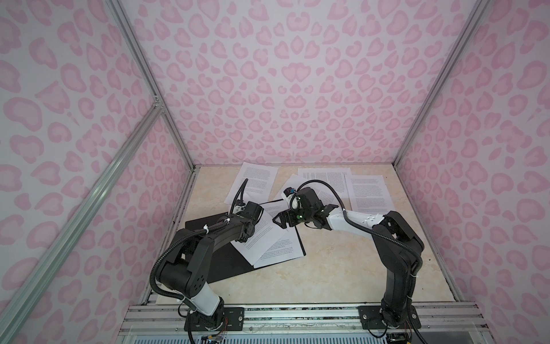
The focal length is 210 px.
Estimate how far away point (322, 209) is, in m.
0.72
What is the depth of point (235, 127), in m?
1.08
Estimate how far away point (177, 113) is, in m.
1.01
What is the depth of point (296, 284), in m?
0.83
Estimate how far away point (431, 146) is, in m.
1.00
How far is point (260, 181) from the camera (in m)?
1.16
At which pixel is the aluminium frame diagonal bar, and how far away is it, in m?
(115, 173), 0.676 m
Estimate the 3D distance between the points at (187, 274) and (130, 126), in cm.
64.2
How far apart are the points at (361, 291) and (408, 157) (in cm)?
76.3
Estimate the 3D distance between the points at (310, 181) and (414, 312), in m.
0.59
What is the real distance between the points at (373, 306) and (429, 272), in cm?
29.2
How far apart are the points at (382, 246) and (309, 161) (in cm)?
80.4
